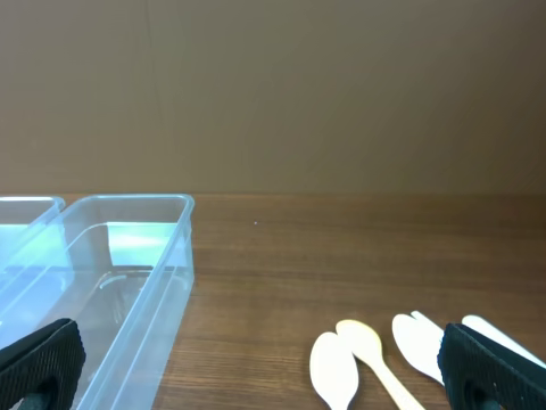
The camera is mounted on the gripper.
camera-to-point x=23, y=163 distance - 64.0cm
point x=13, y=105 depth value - 59.0cm
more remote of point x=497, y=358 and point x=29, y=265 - Point x=29, y=265
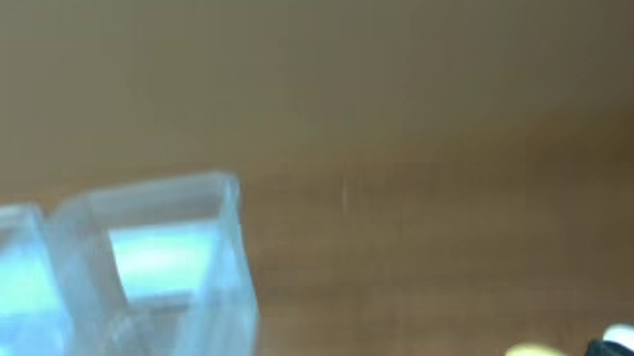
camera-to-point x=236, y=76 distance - 62.1cm
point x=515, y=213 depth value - 48.1cm
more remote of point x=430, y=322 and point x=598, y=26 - Point x=598, y=26
